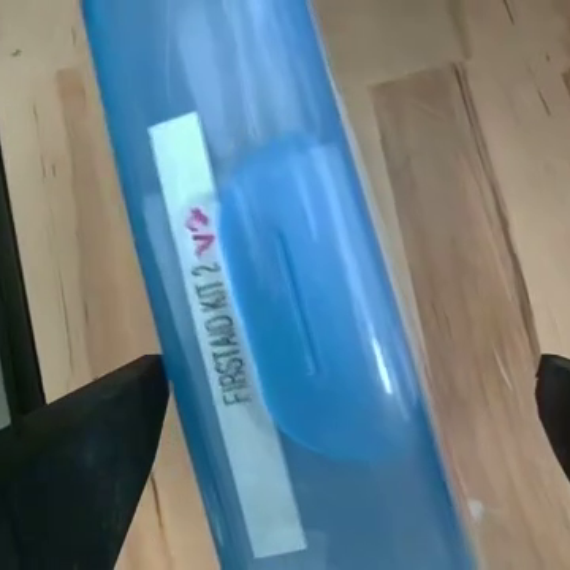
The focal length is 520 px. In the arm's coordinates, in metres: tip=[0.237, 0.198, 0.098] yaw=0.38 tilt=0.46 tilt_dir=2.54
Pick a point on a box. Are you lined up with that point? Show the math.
Box: pixel (268, 238)
Spot straight below the gripper: (360, 374)
Error right in the picture ≈ -0.010 m
Error up in the picture ≈ 0.026 m
Picture right, in the arm's axes = (cos(yaw), sin(yaw)) = (cos(0.38), sin(0.38)) = (0.929, 0.371)
Picture up, in the arm's axes = (-sin(yaw), cos(yaw)) = (-0.371, 0.929)
Move = error right × picture right + error up × picture up = -0.010 × (0.929, 0.371) + 0.026 × (-0.371, 0.929) = (-0.019, 0.020) m
Goal = tip + move = (0.237, 0.198) + (-0.019, 0.020) = (0.218, 0.218) m
Length of the move = √((-0.019)² + 0.020²) = 0.028 m
Lined up (within 0.02 m)? 0.028 ≥ 0.02, so no
